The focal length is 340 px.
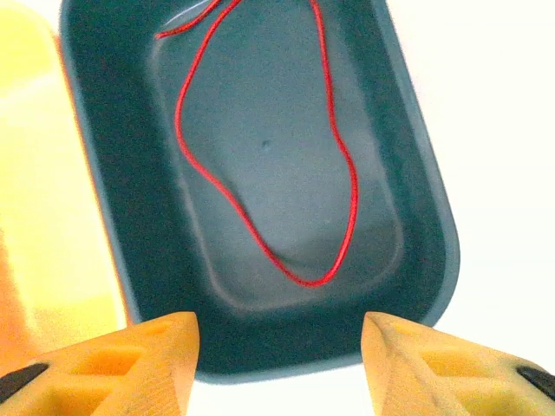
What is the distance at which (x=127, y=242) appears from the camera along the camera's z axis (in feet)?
0.608

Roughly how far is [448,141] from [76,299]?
0.942 feet

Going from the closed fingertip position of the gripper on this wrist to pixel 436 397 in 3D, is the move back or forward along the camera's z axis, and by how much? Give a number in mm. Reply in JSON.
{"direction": "back", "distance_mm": 38}

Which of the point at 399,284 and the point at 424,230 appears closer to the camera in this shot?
the point at 424,230

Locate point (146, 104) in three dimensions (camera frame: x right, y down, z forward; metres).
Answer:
(-0.089, -0.071, 0.233)

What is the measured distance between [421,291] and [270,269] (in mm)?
95

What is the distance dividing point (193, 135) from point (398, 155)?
0.444 ft

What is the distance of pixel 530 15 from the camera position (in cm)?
18.5

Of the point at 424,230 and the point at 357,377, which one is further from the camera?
the point at 357,377

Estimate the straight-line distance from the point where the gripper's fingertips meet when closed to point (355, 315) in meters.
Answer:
0.111

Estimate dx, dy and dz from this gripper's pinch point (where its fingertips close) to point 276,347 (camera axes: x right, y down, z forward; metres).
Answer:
(-0.001, 0.042, 0.092)

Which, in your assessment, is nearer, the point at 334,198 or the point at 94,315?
the point at 334,198

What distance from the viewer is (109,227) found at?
0.593 ft

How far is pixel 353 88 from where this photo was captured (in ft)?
0.677

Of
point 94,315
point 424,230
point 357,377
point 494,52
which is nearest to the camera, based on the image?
point 424,230

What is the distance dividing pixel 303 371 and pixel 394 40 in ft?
0.497

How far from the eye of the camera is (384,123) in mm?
189

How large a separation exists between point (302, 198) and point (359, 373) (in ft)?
0.380

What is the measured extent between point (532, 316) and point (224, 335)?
177 mm

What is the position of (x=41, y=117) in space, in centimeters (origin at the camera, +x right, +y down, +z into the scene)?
(-18.7, -7.2, 26.9)

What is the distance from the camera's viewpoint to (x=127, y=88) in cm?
22.0

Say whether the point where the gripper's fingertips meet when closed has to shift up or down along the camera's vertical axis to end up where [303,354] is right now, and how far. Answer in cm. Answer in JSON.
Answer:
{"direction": "down", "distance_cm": 3.9}

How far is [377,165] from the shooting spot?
0.204 metres

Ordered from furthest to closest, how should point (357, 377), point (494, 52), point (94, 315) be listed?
point (94, 315) > point (357, 377) > point (494, 52)

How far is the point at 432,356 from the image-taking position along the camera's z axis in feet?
0.235

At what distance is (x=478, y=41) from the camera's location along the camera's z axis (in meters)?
0.192

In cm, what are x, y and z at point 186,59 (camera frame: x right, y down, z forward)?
(-6.2, -10.3, 23.5)
